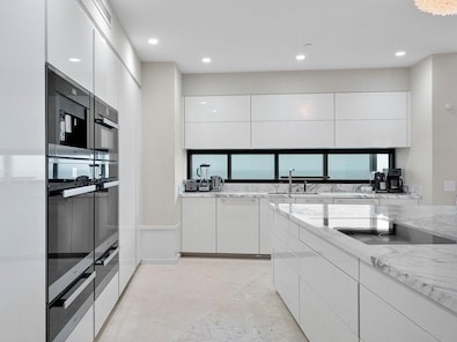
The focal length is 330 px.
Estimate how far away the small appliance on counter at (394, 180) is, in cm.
454.3
